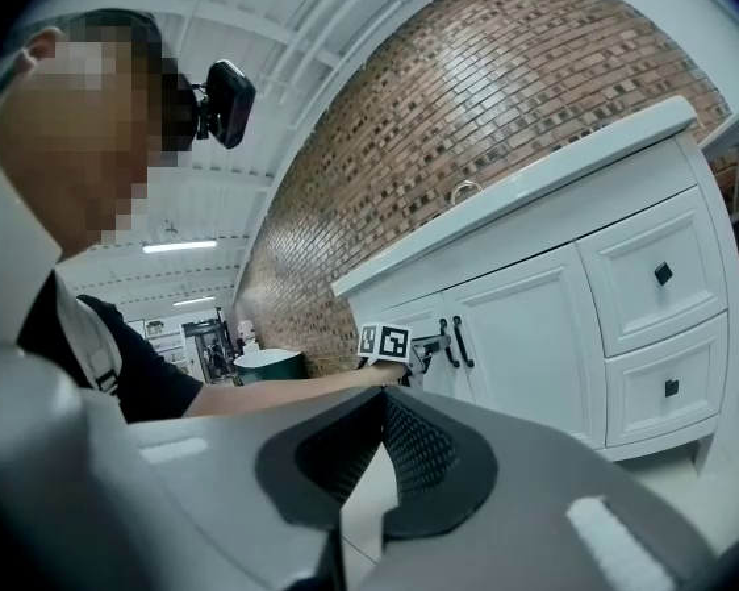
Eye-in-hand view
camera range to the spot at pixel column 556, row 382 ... 27.7 cm.
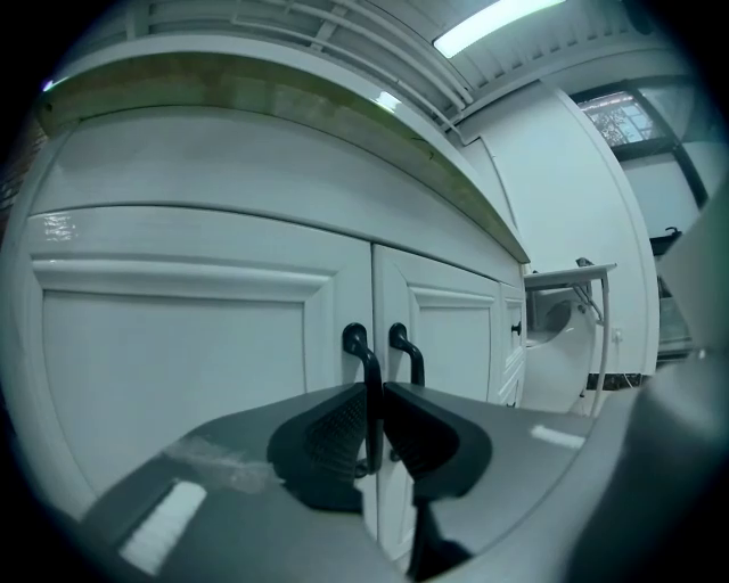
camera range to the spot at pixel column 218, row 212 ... 6.5 cm.
